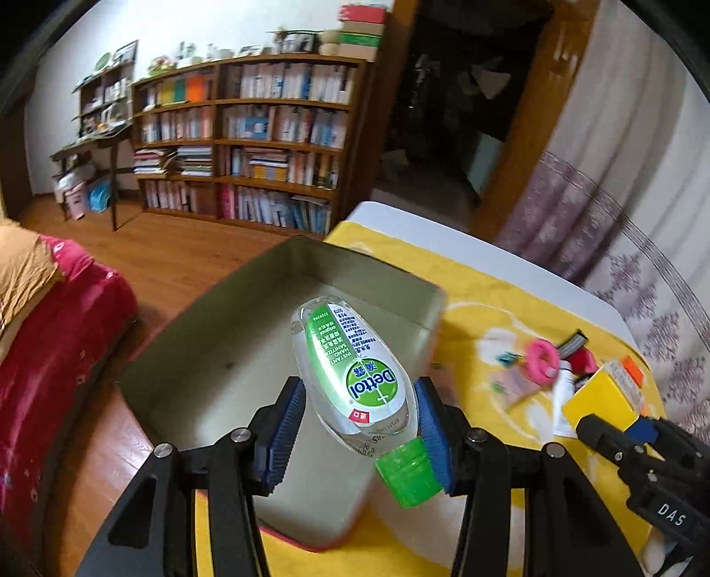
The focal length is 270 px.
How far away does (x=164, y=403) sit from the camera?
0.18 metres

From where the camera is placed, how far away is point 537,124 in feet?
2.94

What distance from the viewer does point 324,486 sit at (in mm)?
162

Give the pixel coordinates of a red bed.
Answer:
(53, 337)

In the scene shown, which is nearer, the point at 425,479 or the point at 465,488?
the point at 465,488

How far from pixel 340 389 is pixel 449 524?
0.519 feet

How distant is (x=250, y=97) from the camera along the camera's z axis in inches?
41.19

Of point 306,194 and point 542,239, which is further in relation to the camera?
point 306,194

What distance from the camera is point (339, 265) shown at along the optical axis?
29.9 cm

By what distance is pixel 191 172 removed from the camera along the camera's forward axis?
1352mm

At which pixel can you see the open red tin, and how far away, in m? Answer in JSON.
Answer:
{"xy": [391, 284], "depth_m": 0.285}

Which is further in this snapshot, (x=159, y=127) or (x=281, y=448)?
(x=159, y=127)

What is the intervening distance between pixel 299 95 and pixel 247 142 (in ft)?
1.29

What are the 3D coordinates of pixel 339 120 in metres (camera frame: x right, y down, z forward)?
(-0.099, -0.967, 1.124)

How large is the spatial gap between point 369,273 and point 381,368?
7.46 inches

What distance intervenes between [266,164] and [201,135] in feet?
1.65

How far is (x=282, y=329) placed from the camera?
0.851 ft

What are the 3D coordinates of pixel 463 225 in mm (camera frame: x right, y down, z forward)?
(973, -816, 2341)

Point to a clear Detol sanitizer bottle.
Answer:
(355, 377)

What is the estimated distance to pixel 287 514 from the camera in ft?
0.46
